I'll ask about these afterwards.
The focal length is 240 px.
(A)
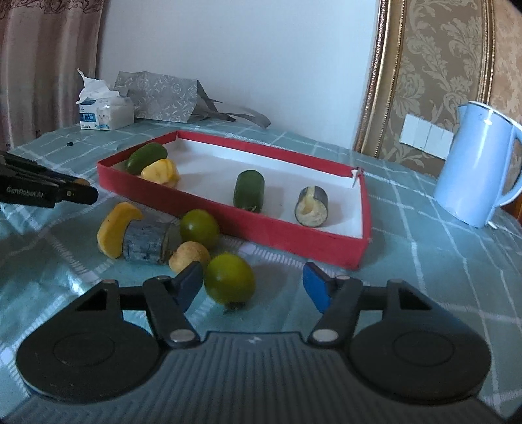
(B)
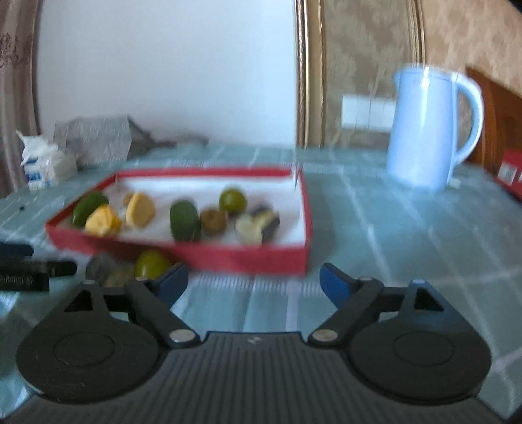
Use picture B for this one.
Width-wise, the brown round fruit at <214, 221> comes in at 28 mm.
